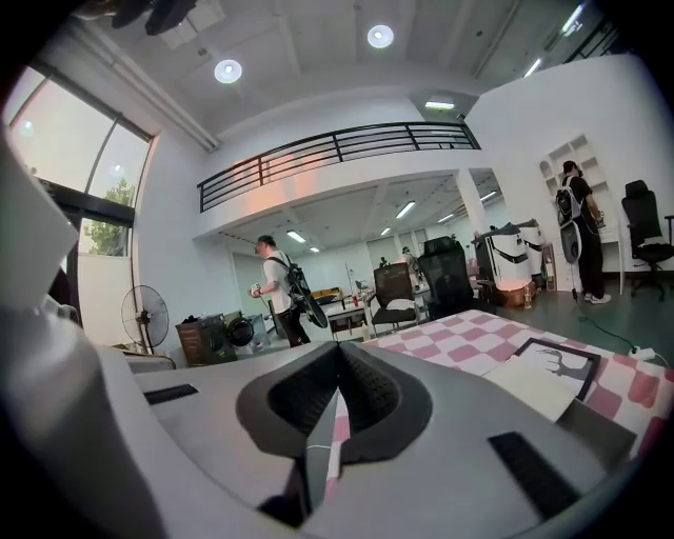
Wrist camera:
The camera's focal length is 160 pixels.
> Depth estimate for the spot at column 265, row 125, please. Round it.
It's roughly 2.8 meters from the lens.
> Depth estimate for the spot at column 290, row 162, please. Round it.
It's roughly 2.7 meters from the lens.
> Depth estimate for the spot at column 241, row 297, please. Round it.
It's roughly 3.9 meters from the lens.
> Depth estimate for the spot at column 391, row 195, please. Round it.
It's roughly 3.6 meters from the lens.
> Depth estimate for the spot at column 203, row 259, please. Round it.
It's roughly 2.8 meters from the lens.
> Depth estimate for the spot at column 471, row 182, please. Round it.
It's roughly 2.3 meters from the lens.
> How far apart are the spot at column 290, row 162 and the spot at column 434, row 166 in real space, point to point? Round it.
About 2.7 meters.
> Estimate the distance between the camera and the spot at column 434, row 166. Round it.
The spot at column 434, row 166 sits about 2.3 meters away.
